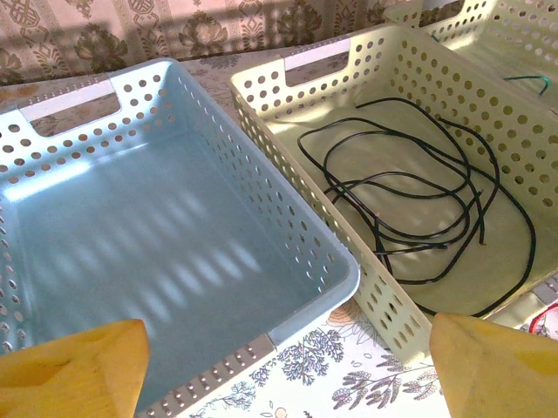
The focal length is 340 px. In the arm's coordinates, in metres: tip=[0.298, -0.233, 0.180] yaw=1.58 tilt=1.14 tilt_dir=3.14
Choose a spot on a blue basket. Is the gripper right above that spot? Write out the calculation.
Blue basket: pixel (175, 262)
Spot straight below the gripper: below the picture
Offset right in the picture: about -0.091 m
Offset up in the picture: about 0.115 m
Picture right, in the arm's axes = (cos(yaw), sin(yaw)) = (cos(1.58), sin(1.58)) = (-0.009, 1.000)
Picture up, in the arm's axes = (-sin(yaw), cos(yaw)) = (-1.000, -0.009)
Move = offset right * picture right + offset up * picture up = -0.091 * (-0.009, 1.000) + 0.115 * (-1.000, -0.009) = (-0.114, -0.092) m
Goal = tip + move = (0.298, -0.233) + (-0.114, -0.092) = (0.184, -0.325) m
Length of the move = sqrt((-0.114)^2 + (-0.092)^2) = 0.146 m
Lined up (within 0.02 m)? 0.146 >= 0.02, so no
